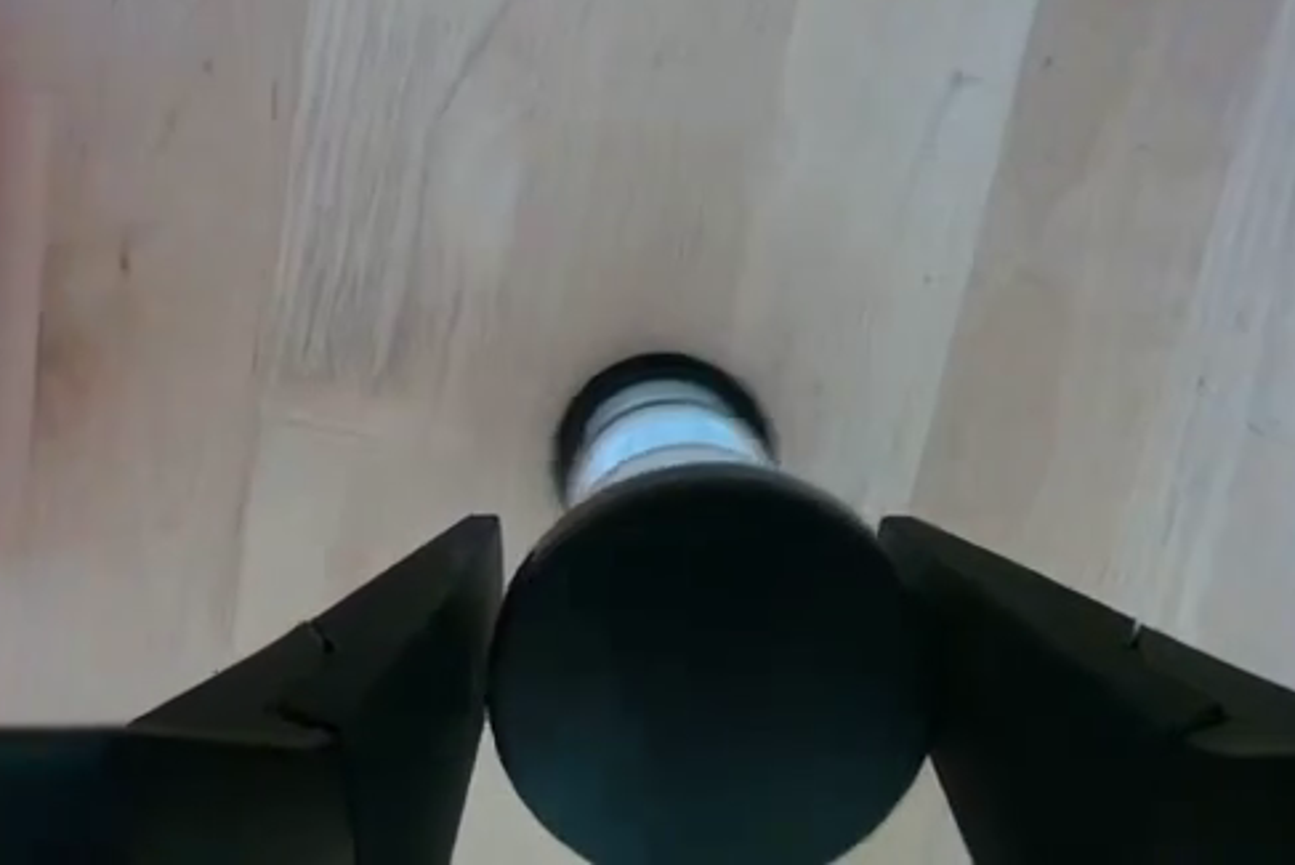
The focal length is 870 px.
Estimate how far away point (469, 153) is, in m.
0.171
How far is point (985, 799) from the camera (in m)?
0.082
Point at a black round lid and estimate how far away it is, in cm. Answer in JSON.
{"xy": [711, 693], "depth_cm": 8.8}
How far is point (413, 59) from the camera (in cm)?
16.7
